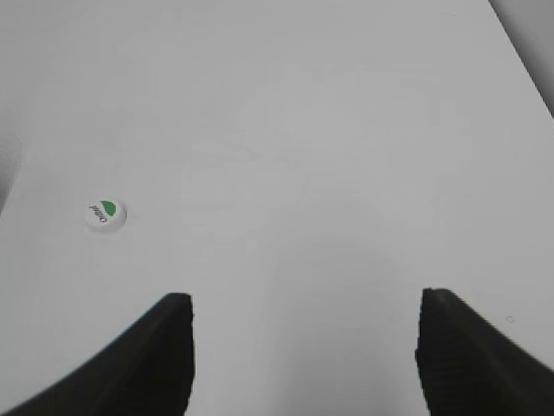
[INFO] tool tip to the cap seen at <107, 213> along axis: 11 inches
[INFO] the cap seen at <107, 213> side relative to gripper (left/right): left
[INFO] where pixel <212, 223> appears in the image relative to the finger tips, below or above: above
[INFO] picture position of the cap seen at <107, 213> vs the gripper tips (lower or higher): higher
